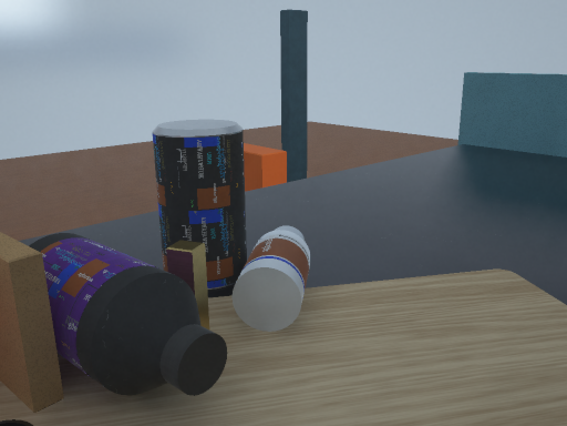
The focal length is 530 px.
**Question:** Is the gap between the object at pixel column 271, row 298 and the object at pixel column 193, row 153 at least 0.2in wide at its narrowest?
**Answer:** yes

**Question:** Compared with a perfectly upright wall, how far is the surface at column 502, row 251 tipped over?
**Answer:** 90 deg

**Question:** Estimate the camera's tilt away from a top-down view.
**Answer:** 73 deg

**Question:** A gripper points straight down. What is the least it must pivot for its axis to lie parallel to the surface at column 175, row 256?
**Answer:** 0 deg

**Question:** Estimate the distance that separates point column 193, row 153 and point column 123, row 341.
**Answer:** 6.0in

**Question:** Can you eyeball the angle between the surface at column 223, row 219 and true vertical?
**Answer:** 0 deg

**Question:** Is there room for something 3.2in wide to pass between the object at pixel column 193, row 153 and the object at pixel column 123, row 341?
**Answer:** no

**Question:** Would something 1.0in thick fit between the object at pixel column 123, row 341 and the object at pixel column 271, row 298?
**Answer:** yes

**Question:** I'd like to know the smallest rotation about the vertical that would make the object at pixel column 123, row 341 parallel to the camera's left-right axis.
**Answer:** 41 deg

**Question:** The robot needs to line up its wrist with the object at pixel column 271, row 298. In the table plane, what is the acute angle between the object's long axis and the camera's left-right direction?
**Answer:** 83 deg

